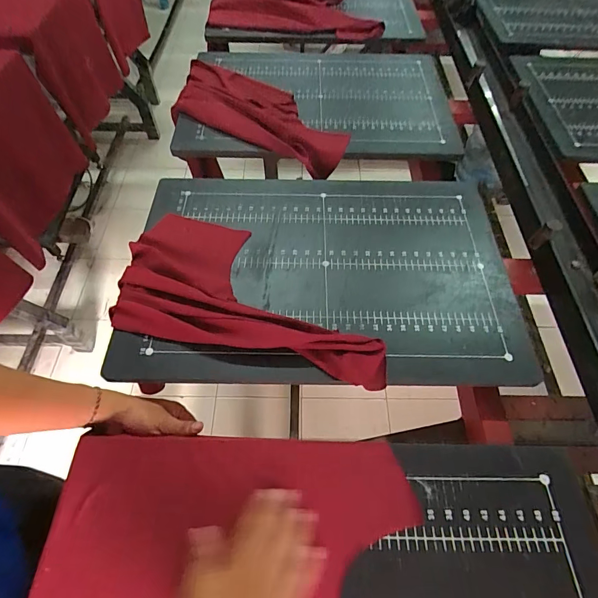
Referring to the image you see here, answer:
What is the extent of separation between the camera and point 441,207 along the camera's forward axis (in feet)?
2.250

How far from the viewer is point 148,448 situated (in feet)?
1.518

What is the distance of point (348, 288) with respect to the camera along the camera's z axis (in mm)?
591

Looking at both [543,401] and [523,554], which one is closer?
[523,554]

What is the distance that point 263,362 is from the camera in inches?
20.51

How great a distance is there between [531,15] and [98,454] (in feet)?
5.347

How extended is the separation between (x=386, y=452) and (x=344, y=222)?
0.387 meters

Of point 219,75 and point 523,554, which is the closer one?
point 523,554

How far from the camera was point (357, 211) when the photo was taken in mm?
683

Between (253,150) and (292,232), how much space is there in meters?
0.253

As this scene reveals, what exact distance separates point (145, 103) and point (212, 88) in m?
1.873

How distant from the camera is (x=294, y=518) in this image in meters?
0.414

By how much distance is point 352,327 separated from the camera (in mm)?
554

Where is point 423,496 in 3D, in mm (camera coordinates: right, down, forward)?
(143, 227, 436)

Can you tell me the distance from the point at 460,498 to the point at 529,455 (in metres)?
0.104

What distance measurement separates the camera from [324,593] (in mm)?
380

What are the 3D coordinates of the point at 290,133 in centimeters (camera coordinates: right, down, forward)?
(-1.9, -34.9, 79.5)

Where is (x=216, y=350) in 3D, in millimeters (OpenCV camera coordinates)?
(-115, 71, 527)

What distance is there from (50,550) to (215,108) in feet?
2.691

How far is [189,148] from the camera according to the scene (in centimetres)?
80.1

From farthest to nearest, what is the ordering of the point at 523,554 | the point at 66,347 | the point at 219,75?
1. the point at 66,347
2. the point at 219,75
3. the point at 523,554

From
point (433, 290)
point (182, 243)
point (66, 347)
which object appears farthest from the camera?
point (66, 347)
